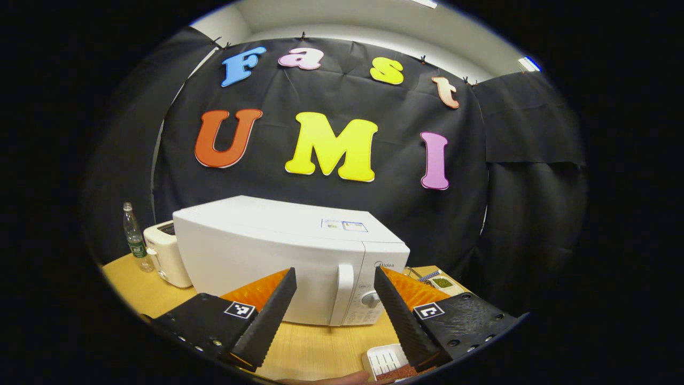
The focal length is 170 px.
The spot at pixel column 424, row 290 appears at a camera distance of 4 inches.
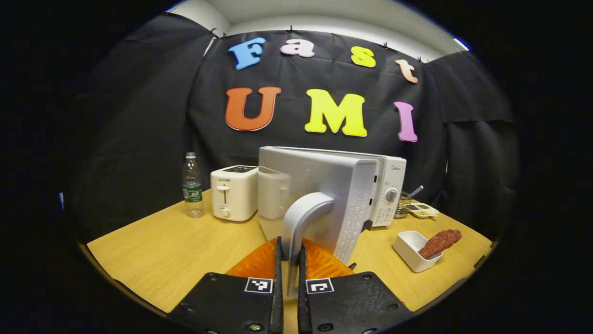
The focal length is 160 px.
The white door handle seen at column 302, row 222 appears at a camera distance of 4 inches.
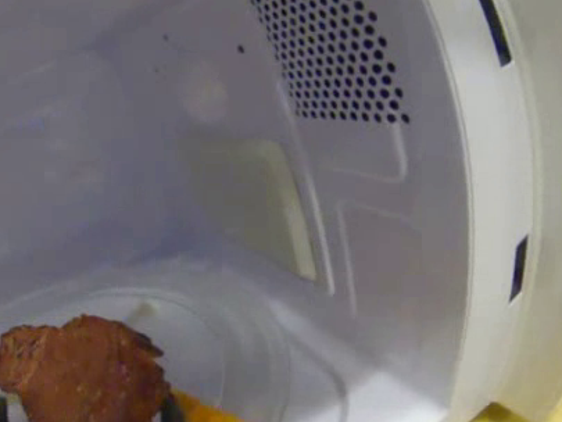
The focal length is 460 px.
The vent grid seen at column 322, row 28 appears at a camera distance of 5 inches.
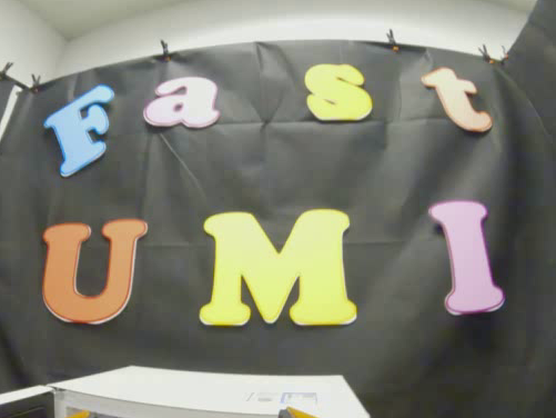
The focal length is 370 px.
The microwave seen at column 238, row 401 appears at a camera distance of 16 inches.
